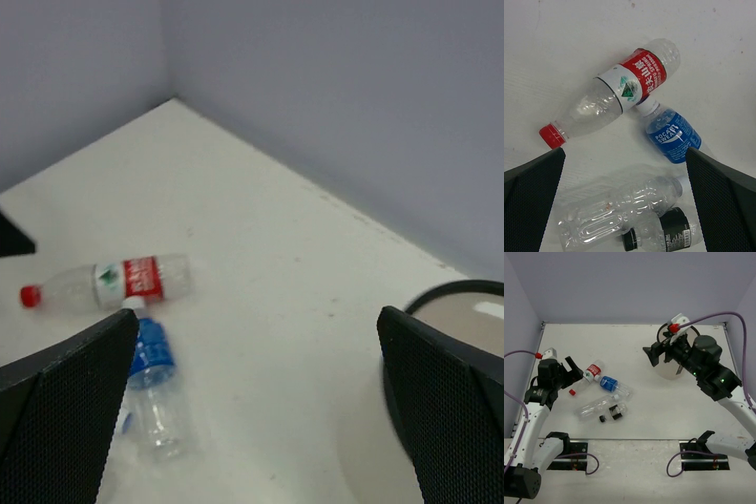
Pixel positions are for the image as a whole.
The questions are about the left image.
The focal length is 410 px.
| the red-labelled bottle located at (117, 283) physical width (centimeters) | 6.4 |
| the red-labelled bottle located at (117, 283) len (centimeters) | 23.0 |
| Euclidean distance the blue-labelled bottle located at (150, 388) to the red-labelled bottle located at (117, 283) (centimeters) | 14.4 |
